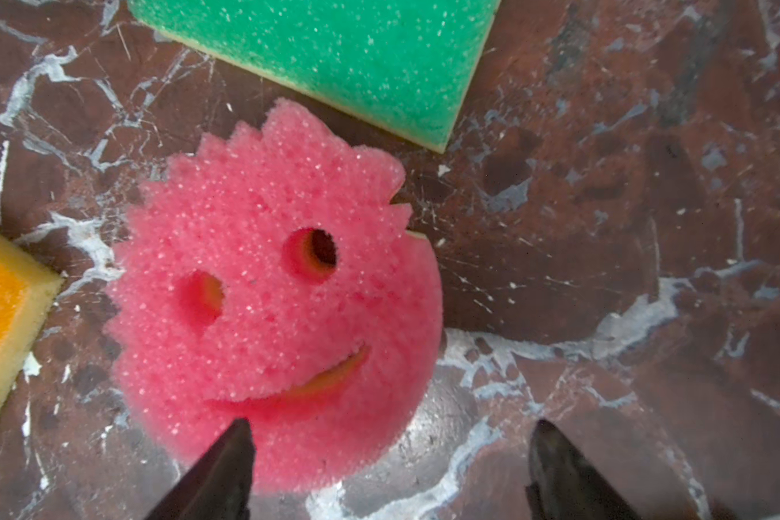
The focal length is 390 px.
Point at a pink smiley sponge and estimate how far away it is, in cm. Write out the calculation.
Position in the image: (279, 297)
Edge pixels: (189, 463), (362, 146)
Size in the image = sqrt((362 - 189)^2 + (463 - 146)^2) = 361 px
True size ≈ 10.3 cm
Distance = focal length * true size / size in the image = 390 * 10.3 / 361 = 11.1 cm
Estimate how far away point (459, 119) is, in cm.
14.2
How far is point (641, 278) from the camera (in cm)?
13.9
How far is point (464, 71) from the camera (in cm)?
12.2
